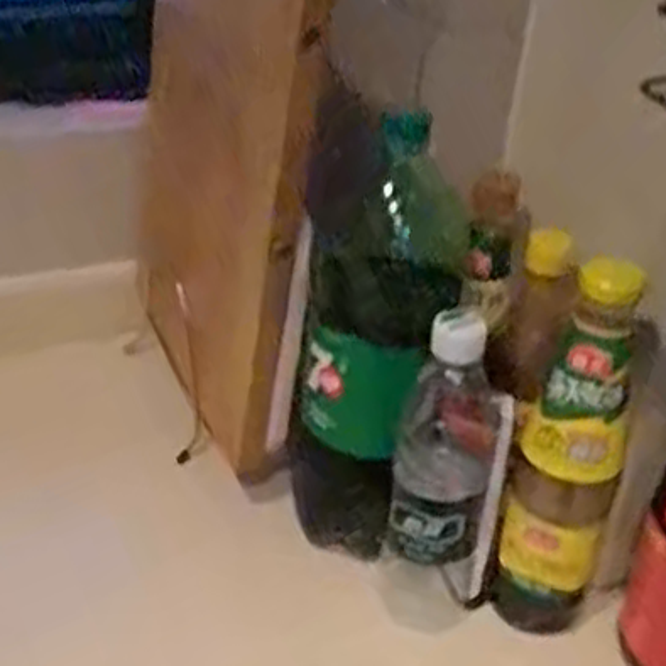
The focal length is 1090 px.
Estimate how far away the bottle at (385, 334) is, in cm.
72.9
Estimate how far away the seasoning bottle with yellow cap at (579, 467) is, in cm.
69.3
